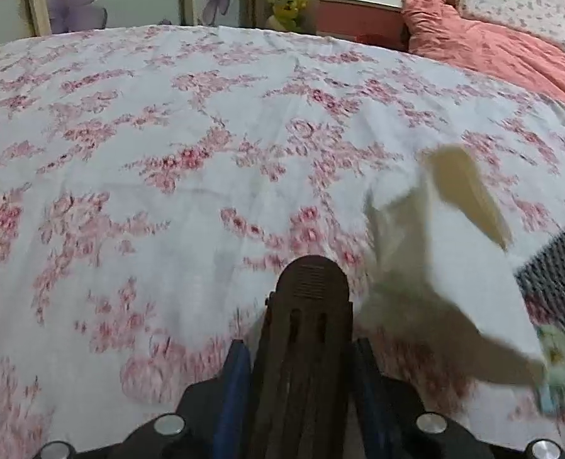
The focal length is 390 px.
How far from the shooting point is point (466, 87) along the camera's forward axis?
0.294 metres

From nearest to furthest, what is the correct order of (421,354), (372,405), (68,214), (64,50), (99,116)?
(372,405), (421,354), (68,214), (99,116), (64,50)

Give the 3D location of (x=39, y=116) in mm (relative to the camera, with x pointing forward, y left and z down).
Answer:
(243, 184, -89)

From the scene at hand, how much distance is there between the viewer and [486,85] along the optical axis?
1.001ft

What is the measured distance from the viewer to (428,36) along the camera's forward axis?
3.979 feet

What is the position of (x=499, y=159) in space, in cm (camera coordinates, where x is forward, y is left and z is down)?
(21.9, -13.9, -4.8)

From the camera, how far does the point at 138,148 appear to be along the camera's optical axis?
0.208 meters

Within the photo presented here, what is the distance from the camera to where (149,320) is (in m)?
0.133

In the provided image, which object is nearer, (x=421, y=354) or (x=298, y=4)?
(x=421, y=354)

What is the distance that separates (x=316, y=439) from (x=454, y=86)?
30.1 centimetres

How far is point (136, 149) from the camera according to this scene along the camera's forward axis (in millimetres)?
207

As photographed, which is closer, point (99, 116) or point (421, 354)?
point (421, 354)

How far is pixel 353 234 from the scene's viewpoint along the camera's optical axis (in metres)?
0.167

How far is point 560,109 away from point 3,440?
18.02 inches

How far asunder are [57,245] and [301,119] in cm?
15.6

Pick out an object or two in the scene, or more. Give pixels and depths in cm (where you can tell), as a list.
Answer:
- white tissue (443, 289)
- flowered bedspread (65, 201): 17.7 cm

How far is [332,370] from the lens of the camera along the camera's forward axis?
4.21 inches

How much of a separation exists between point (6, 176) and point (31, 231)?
65 millimetres
